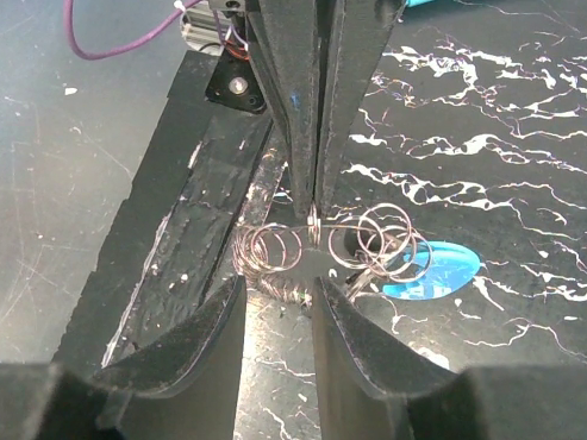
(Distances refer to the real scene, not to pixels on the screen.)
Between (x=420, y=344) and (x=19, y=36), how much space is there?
58.9cm

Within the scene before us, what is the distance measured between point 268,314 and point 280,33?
1.088 feet

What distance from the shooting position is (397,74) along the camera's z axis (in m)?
0.497

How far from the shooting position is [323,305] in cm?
11.7

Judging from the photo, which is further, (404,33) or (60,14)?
(60,14)

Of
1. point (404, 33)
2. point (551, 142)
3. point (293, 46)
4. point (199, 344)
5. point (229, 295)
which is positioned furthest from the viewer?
point (404, 33)

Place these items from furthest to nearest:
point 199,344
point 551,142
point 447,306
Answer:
point 551,142, point 447,306, point 199,344

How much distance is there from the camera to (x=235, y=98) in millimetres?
505

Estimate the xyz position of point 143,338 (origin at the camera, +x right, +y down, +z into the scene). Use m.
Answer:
(-0.146, 0.115, 0.447)

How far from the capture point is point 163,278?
0.462m

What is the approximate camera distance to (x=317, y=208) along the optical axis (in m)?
0.177

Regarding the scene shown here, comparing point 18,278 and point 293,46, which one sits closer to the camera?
point 293,46

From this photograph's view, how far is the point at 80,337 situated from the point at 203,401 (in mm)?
437

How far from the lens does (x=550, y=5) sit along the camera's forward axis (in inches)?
19.75

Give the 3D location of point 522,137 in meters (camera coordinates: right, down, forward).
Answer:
(0.225, -0.081, 0.463)

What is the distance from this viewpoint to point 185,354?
83 millimetres

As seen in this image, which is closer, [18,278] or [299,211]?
[299,211]

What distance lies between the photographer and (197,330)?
0.318ft

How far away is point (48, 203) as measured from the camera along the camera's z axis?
498 mm

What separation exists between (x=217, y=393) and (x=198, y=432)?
1.9cm

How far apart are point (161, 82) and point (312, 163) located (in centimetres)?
41.5

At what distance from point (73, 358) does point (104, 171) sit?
196 millimetres

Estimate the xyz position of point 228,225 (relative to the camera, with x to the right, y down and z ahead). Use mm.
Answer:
(-67, 6, 473)
